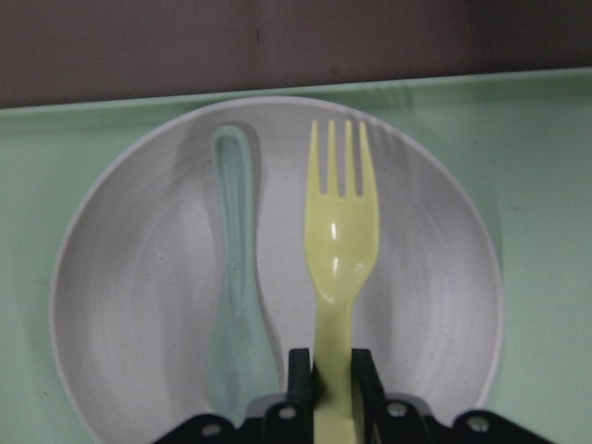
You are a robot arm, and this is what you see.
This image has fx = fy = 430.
Query: how far away is the plate at (139, 306) from the camera in this shot
Result: 21.0 centimeters.
Query: I want to know how far the fork at (339, 240) is from the camera.
Result: 15.8 centimeters.
Query: Where along the depth axis is the point at (141, 394), counting from the camera?
Result: 21.1 centimeters.
Query: Say whether the point at (67, 237) is located less than 29 centimeters from the camera that shot this.
Result: Yes.
